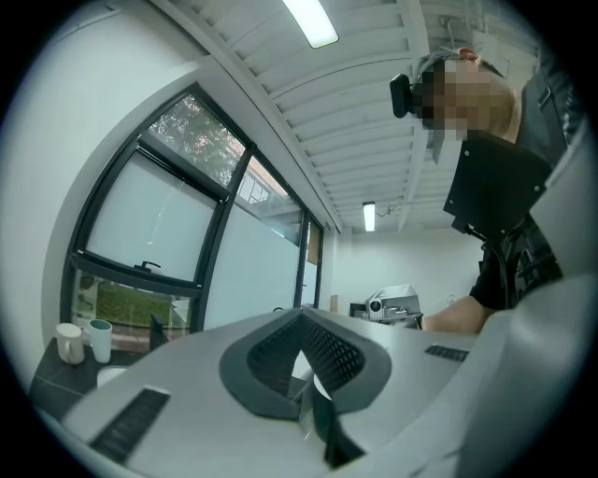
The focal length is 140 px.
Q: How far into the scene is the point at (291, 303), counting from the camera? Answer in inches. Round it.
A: 98 inches
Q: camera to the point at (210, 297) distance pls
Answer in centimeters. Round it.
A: 116 centimeters
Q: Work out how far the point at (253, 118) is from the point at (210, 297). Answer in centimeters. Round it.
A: 214 centimeters
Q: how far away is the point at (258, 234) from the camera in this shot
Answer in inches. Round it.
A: 74 inches
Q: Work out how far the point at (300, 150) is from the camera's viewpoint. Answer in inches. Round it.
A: 82 inches
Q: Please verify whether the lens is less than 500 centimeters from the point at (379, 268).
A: yes
